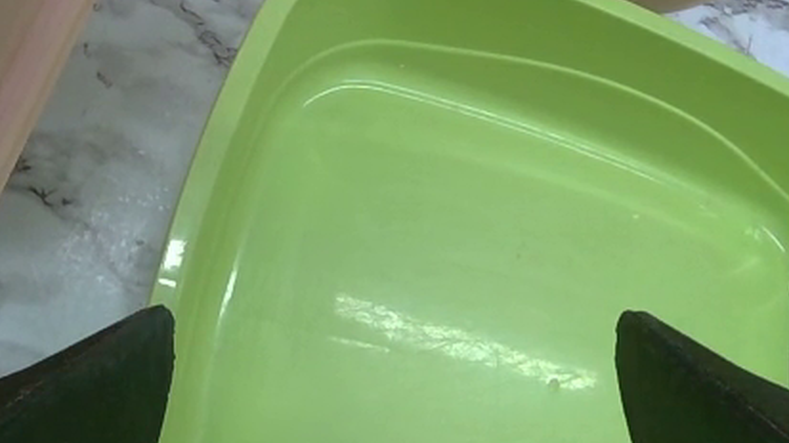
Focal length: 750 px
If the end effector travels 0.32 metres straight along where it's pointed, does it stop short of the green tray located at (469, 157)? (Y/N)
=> N
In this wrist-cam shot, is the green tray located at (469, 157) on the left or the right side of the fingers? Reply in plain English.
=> In the photo, the green tray located at (469, 157) is found to the right of the gripper.
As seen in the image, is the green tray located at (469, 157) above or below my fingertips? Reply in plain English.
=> The green tray located at (469, 157) appears above the fingertips in the image.
